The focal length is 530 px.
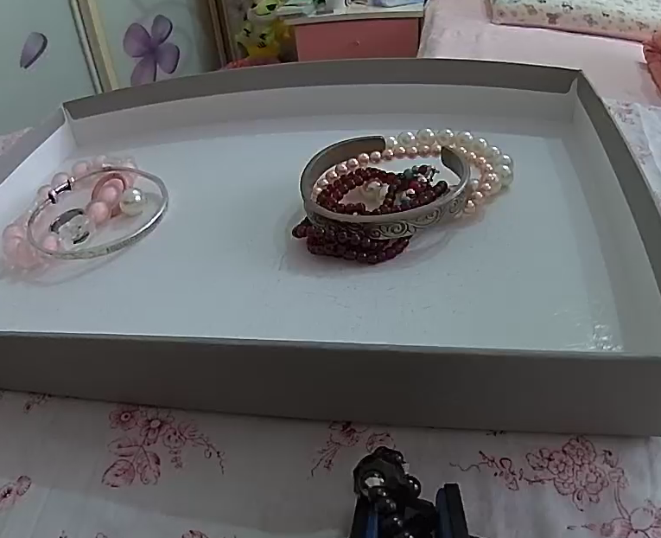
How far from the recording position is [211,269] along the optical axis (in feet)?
0.67

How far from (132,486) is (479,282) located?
12.9 centimetres

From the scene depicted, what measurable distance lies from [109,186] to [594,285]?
0.23 metres

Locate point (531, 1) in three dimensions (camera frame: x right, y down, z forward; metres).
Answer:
(0.579, -0.867, 1.437)

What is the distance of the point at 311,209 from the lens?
19.9cm

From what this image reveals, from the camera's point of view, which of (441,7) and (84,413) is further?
(441,7)

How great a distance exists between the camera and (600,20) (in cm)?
137.8

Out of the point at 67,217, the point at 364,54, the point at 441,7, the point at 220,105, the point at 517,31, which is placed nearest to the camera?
the point at 67,217

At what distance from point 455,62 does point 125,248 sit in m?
0.19

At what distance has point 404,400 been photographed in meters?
0.13

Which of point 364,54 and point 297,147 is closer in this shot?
point 297,147

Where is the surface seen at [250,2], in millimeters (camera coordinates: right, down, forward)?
(-344, -1064, 1914)

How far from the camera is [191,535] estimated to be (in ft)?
0.40

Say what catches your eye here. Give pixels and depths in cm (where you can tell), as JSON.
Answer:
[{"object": "carved silver cuff", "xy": [384, 227], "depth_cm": 19.0}, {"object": "pearl strand", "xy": [479, 157]}]

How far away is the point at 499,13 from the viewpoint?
147.4 cm

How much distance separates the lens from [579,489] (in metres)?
0.12

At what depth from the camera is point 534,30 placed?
1.42 m

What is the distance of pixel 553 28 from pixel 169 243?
1593mm
